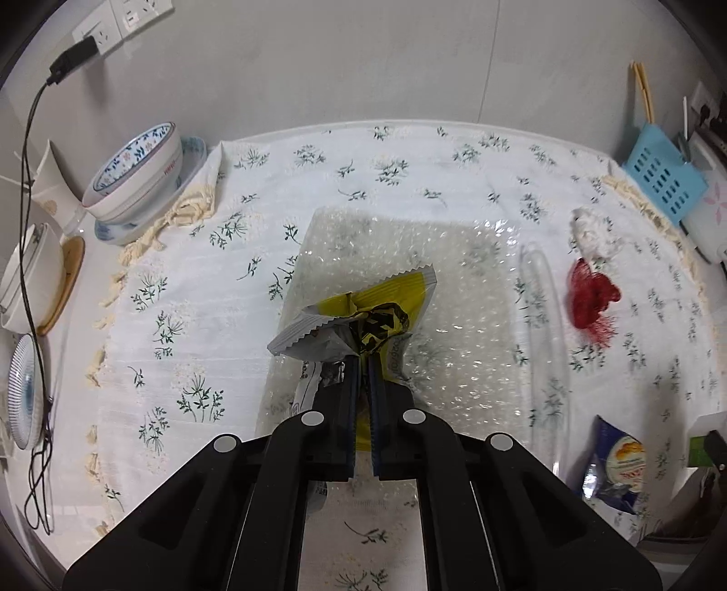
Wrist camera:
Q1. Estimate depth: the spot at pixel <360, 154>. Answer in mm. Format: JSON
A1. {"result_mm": 292}

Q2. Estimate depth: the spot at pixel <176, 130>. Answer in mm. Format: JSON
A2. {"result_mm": 231}

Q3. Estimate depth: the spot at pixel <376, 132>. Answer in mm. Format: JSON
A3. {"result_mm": 304}

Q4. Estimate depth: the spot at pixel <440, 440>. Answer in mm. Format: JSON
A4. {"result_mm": 68}

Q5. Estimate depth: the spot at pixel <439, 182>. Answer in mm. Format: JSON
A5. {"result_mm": 267}

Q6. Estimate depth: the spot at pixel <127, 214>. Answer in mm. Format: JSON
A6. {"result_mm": 218}

